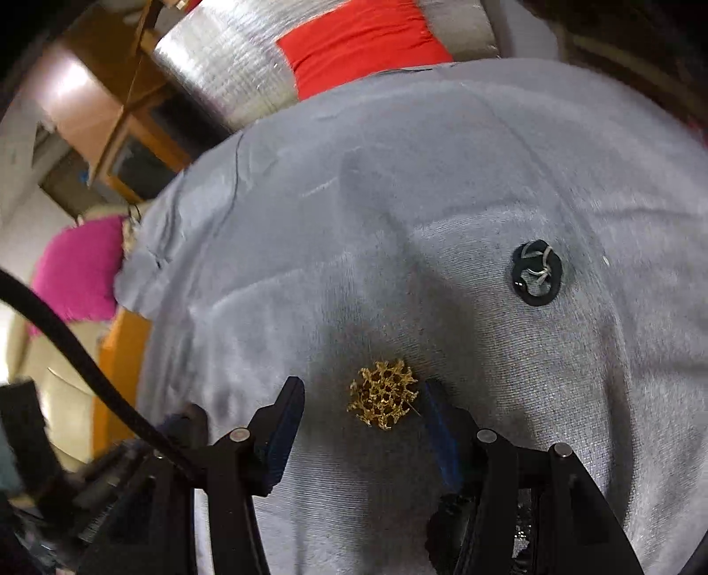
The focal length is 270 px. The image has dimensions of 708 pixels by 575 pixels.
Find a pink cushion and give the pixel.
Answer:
(80, 270)

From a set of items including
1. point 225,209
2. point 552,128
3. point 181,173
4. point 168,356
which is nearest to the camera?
point 552,128

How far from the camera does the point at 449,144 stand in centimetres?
20.9

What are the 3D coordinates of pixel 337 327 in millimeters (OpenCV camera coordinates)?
(-13, 11, 170)

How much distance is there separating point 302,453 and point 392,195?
0.652 ft

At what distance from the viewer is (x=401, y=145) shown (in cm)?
24.3

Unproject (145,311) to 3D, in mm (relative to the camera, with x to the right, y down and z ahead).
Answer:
(-403, 1, 400)

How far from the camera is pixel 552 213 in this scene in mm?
134

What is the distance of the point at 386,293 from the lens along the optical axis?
16.3cm

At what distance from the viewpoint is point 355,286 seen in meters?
0.178

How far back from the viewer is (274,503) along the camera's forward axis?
0.439 feet

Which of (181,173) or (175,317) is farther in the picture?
(181,173)

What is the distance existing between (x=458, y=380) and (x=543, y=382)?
0.042m

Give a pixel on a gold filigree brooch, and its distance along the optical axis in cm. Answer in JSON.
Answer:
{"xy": [384, 392], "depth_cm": 13.1}

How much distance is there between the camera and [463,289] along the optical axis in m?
0.142

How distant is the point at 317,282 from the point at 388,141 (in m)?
0.189

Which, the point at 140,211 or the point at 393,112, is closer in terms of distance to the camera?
the point at 393,112

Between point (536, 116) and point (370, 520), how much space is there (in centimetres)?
35.3

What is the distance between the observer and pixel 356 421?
0.136 meters
